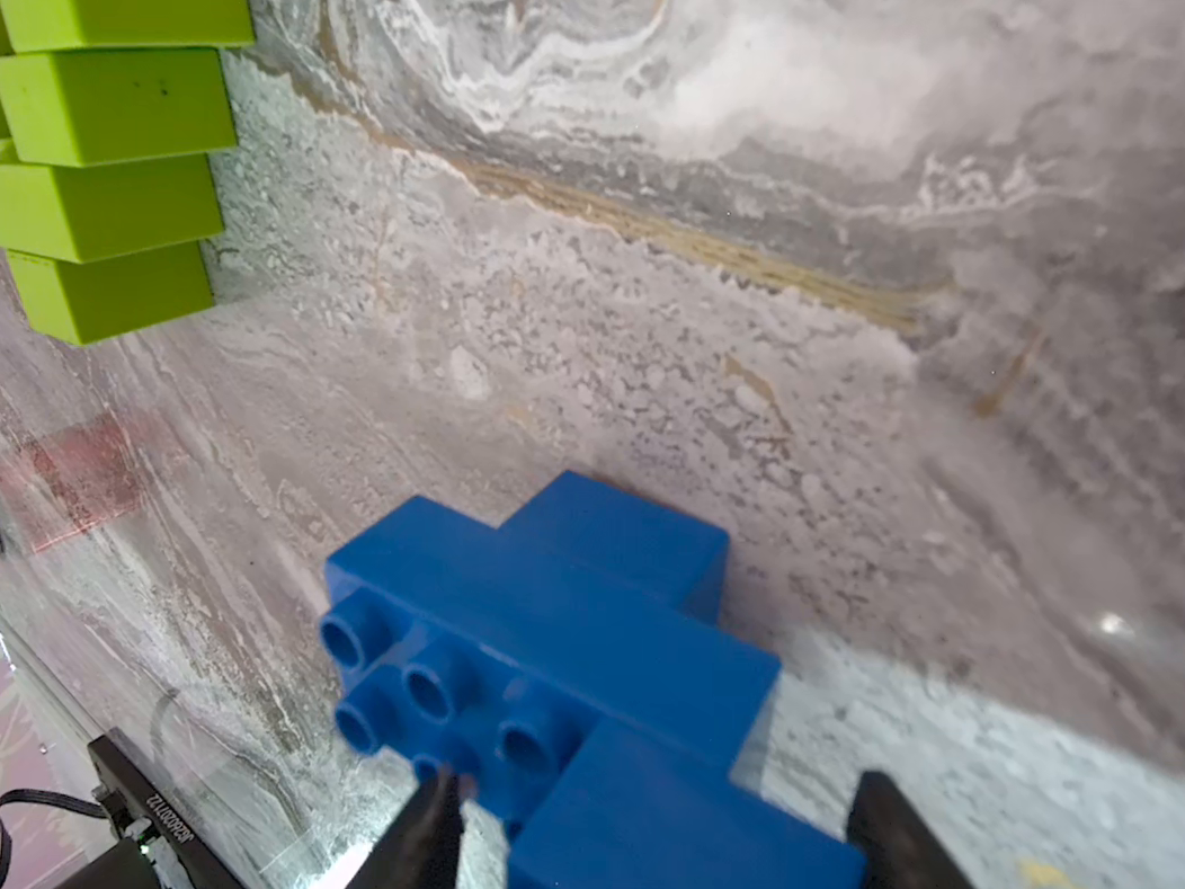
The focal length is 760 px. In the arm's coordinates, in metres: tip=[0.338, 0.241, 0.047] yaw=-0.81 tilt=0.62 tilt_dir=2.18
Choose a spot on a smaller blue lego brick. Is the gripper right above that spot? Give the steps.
Smaller blue lego brick: pixel (660, 868)
Spot straight below the gripper: (647, 819)
Offset right in the image ≈ 0.010 m
Offset up in the image ≈ 0.012 m (as if seen from straight overhead; perspective puts the point's pixel below the landing spot)
Image right, in the arm's axes = (cos(yaw), sin(yaw)) = (cos(-0.81), sin(-0.81)) = (0.689, -0.724)
Image up, in the arm's axes = (-sin(yaw), cos(yaw)) = (0.724, 0.689)
Move = offset right * image right + offset up * image up = 0.010 * (0.689, -0.724) + 0.012 * (0.724, 0.689) = (0.016, 0.001) m
Goal = tip + move = (0.338, 0.241) + (0.016, 0.001) = (0.354, 0.242) m
Distance to move = sqrt(0.016^2 + 0.001^2) = 0.016 m
Lined up (within 0.02 m)? 0.016 < 0.02, so yes
